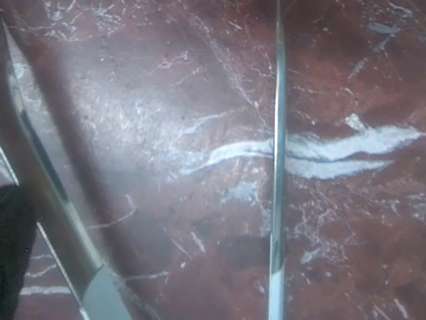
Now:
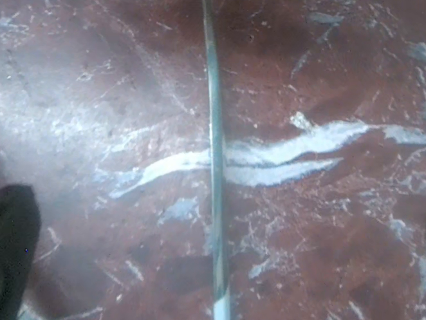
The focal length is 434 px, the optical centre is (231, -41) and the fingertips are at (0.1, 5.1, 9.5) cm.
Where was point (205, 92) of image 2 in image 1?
[271, 87]
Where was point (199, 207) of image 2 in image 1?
[258, 192]
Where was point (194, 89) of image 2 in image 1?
[259, 84]
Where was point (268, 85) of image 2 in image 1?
[326, 86]
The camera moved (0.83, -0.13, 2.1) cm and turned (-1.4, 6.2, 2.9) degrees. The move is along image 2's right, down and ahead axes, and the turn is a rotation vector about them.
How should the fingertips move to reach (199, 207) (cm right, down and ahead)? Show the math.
Match in image 1: (258, 192)
Lens distortion: small
Corrected for the turn = (258, 192) rotated by (1.4, -6.2, -2.9) degrees = (222, 178)
Parallax in y = 178 - 207 = -29 px
Pixels from centre = 178 - (-41) = 219 px
Depth = (focal length · move down - pixels from centre · move ahead) / parallax = (434 · (-0.13) - 219 · 2.1) / (-29) = (-56.42 - 459.9) / (-29) = -516.32 / (-29) = 17.8 cm
Right of the camera ≈ -1.3 cm
Down from the camera ≈ 9.5 cm
From the fingertips = (right, down, depth) - fingertips = (-1.3, 9.5, 17.8) - (0.1, 5.1, 9.5) = (-1.4, 4.4, 8.3) cm
Between the fingers? no
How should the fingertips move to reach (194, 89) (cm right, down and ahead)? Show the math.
Match in image 1: (259, 84)
Lens distortion: small
Corrected for the turn = (259, 84) rotated by (1.4, -6.2, -2.9) degrees = (218, 72)
Parallax in x = 218 - 194 = 24 px
Pixels from centre = 218 - 231 = -13 px
Depth = (focal length · move right - pixels from centre · move ahead) / parallax = (434 · 0.83 - (-13) · 2.1) / 24 = (360.22 - (-27.3)) / 24 = 387.52 / 24 = 16.1 cm
Right of the camera ≈ -1.4 cm
Down from the camera ≈ 4.5 cm
From the fingertips = (right, down, depth) - fingertips = (-1.4, 4.5, 16.1) - (0.1, 5.1, 9.5) = (-1.5, -0.6, 6.6) cm
Between the fingers? no
